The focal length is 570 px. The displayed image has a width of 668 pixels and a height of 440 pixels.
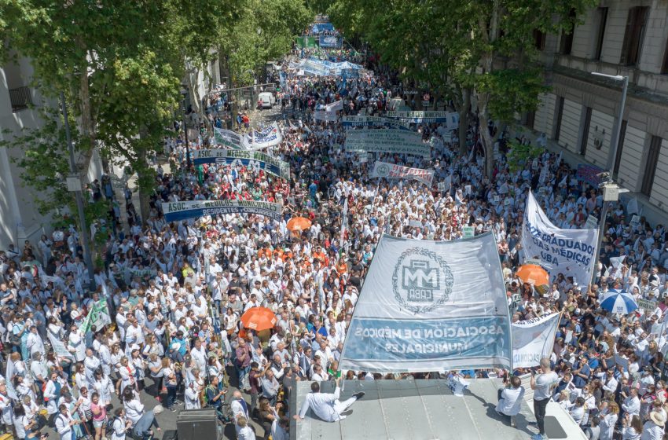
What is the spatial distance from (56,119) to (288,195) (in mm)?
9851

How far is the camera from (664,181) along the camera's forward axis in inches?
762

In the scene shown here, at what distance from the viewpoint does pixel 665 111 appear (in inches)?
729

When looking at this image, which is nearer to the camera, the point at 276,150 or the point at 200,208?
the point at 200,208

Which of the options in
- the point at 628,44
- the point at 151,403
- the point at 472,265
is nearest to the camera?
the point at 472,265

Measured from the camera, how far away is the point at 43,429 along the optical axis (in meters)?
11.2

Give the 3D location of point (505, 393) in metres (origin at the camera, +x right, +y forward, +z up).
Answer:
(2.26, 7.50, -2.28)

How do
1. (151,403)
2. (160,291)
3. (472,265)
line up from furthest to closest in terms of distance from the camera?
(160,291)
(151,403)
(472,265)

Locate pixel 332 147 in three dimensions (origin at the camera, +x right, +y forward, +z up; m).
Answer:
(-0.10, 28.78, 3.67)

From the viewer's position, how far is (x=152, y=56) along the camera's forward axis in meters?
15.2

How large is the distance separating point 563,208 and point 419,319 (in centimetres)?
1240

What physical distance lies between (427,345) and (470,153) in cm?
2160

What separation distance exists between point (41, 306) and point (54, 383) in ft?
13.1

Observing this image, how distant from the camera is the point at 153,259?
16.5 meters

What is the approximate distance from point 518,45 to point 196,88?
17.9 metres

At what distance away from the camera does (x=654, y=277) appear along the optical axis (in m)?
14.0

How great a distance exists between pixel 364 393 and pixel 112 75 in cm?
1131

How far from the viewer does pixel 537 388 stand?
8.15 m

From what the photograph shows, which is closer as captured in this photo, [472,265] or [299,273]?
[472,265]

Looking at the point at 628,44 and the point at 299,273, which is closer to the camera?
the point at 299,273

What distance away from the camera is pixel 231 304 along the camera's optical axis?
1357 centimetres

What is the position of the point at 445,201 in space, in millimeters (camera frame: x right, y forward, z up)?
(3853, 19594, 635)

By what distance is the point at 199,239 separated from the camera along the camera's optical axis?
17.4 m
